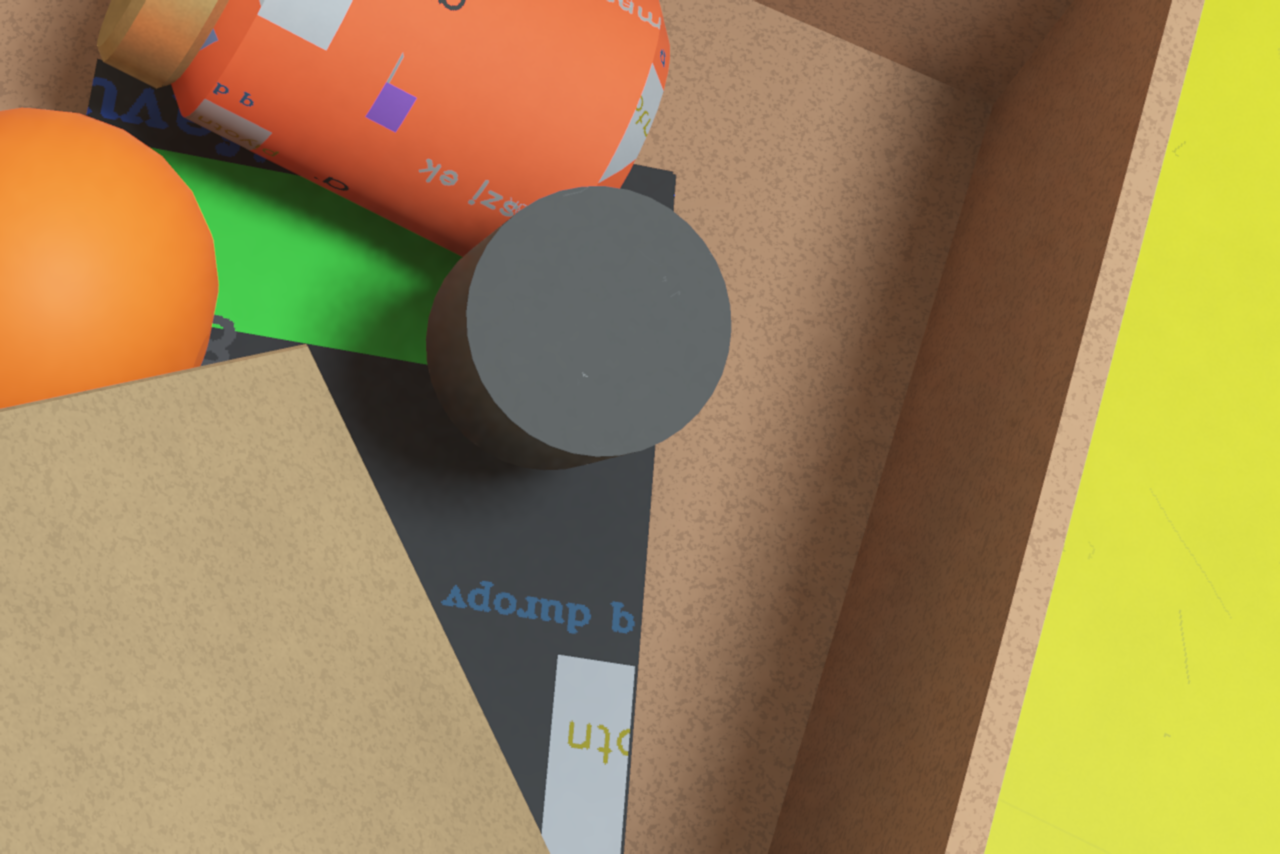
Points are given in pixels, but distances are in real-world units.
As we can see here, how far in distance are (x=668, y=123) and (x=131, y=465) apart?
0.677ft

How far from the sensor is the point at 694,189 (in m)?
0.55

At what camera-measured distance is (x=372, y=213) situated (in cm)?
51.0

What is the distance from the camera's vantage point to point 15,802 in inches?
13.23

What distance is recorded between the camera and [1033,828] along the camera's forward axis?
512mm

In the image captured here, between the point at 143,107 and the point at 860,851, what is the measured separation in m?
0.21

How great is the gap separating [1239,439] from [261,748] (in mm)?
276

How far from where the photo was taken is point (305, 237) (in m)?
0.50

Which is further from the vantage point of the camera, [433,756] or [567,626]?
[567,626]

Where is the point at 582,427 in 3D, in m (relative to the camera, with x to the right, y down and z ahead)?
(-0.010, 0.000, 0.421)

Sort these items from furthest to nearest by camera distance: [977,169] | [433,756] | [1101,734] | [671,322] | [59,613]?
[977,169] > [1101,734] > [671,322] > [433,756] > [59,613]

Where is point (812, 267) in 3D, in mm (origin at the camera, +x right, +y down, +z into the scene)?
(39, -36, 546)

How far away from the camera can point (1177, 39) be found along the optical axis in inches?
17.60

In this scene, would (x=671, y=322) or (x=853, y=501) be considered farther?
(x=853, y=501)

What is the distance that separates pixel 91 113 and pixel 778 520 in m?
0.17

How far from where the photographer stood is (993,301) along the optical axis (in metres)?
0.49

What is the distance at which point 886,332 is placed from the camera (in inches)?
21.46
